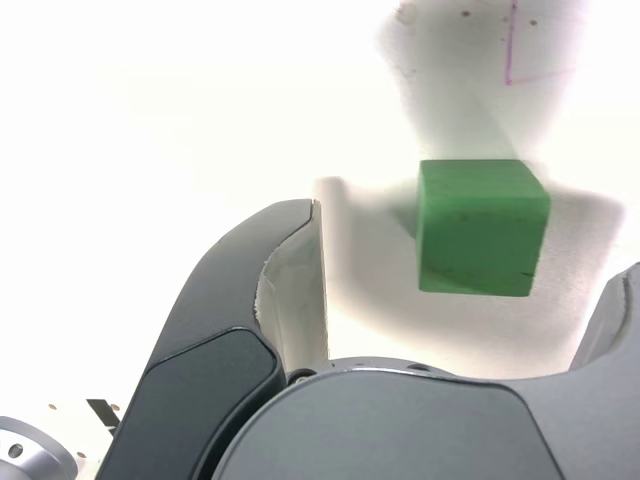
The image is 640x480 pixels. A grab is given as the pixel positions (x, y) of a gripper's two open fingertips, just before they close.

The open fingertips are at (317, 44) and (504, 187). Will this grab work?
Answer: No

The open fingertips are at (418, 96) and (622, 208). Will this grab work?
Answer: No

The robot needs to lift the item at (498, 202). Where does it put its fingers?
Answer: [[391, 210], [552, 213]]

